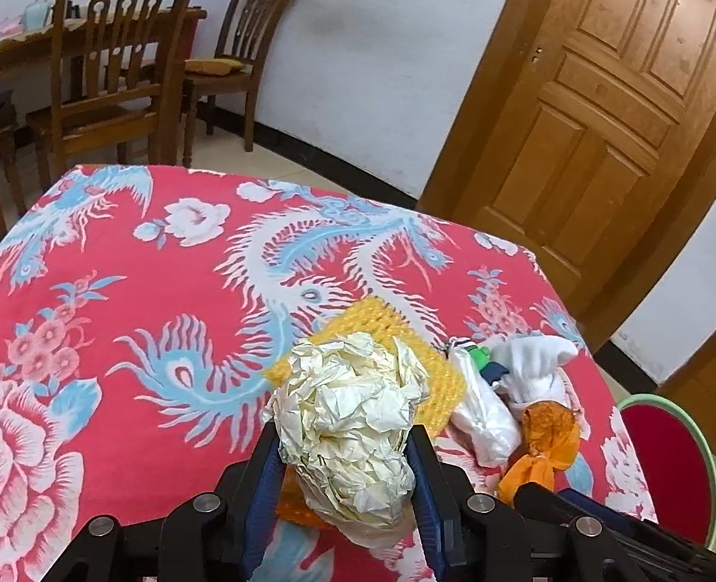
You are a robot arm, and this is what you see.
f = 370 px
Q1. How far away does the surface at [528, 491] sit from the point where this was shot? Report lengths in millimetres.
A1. 150 mm

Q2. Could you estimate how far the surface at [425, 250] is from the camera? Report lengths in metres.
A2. 0.361 m

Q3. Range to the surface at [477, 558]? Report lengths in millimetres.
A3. 56 mm

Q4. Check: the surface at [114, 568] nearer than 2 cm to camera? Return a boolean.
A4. false

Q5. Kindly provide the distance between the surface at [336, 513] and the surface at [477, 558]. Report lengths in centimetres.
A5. 4.5 cm

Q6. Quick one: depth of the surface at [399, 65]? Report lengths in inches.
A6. 51.4 in

